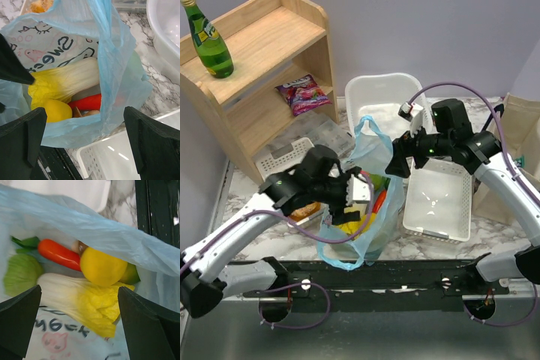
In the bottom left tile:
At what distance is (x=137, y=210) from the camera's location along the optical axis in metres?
0.349

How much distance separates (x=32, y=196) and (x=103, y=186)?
0.873ft

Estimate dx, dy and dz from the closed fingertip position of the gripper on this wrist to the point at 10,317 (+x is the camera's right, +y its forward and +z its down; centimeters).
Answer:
(-3.8, -6.3, 0.8)

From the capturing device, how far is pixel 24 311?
4.18 inches

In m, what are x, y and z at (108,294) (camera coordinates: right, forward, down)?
(0.030, 0.246, 0.040)

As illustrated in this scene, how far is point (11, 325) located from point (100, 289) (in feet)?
0.592

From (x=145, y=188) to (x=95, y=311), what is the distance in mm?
307

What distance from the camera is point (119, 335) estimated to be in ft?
0.737

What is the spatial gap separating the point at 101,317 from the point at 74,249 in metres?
0.157

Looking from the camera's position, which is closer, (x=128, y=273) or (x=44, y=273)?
(x=128, y=273)

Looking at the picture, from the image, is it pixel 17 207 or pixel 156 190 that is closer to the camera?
pixel 17 207

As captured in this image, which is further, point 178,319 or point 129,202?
point 129,202

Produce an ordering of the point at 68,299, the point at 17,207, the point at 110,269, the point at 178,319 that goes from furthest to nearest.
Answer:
the point at 68,299 > the point at 110,269 > the point at 17,207 > the point at 178,319

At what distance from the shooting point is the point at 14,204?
14.6 centimetres

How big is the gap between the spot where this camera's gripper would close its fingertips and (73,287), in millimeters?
139

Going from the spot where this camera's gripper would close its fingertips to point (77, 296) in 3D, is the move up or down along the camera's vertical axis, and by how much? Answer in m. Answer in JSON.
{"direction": "down", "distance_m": 0.029}

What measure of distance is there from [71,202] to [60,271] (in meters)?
0.209

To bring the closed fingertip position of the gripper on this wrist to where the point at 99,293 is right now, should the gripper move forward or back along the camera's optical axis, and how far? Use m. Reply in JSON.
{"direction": "forward", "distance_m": 0.102}

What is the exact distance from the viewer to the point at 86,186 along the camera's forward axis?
14.35 inches

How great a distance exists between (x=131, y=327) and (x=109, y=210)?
31.1cm

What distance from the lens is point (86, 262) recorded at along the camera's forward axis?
237 millimetres

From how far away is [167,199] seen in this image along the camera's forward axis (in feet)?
1.113

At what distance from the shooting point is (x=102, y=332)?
0.240 metres

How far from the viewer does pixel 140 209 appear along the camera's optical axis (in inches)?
13.71

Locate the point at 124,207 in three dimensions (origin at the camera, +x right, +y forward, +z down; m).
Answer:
(0.081, 0.353, -0.148)

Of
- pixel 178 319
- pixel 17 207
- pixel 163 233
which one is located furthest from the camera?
pixel 163 233

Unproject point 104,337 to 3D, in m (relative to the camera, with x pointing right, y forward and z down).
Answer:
(0.024, 0.237, 0.109)
